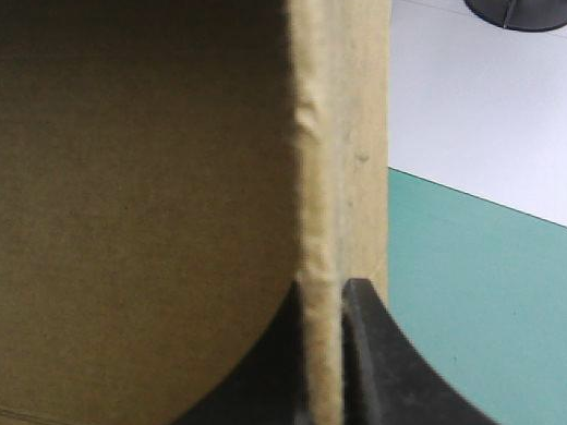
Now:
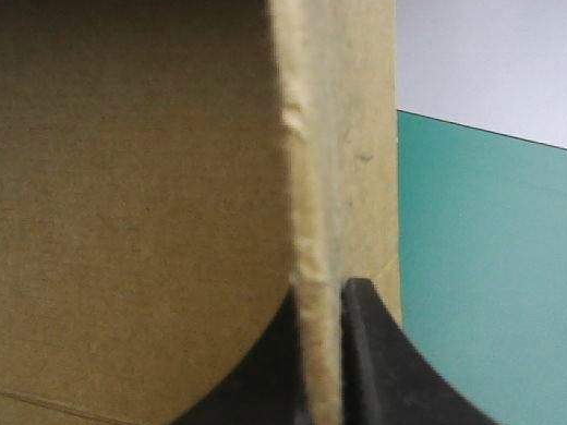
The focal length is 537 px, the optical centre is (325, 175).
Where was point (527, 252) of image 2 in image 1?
[418, 263]
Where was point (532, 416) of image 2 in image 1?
hidden
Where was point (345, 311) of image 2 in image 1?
on the gripper
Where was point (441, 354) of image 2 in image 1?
hidden
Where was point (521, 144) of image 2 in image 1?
[419, 182]
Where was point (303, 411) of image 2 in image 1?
on the gripper
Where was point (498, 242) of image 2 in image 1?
[397, 254]
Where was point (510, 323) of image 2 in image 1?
[403, 314]
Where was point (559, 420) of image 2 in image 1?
hidden
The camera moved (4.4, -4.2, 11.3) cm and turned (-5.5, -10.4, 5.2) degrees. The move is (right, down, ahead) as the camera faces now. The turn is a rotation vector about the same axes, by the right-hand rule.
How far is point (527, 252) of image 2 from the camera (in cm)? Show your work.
In image 1: (418, 263)
Lens distortion: small
With the camera's turn undone = (418, 263) rotated by (5.5, 10.4, -5.2) degrees = (527, 200)
Disparity in y = 200 - 252 = -52 px
Pixels from centre = 200 - 175 = 25 px
Depth = (focal length × move down - pixels from centre × move ahead) / disparity = (537 × (-4.2) - 25 × 11.3) / (-52) = (-2255.4 - 282.5) / (-52) = -2537.9 / (-52) = 48.8 cm
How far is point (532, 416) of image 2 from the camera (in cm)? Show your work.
In image 1: hidden, so can't triangulate
Depth by eye ≈ 41.5 cm
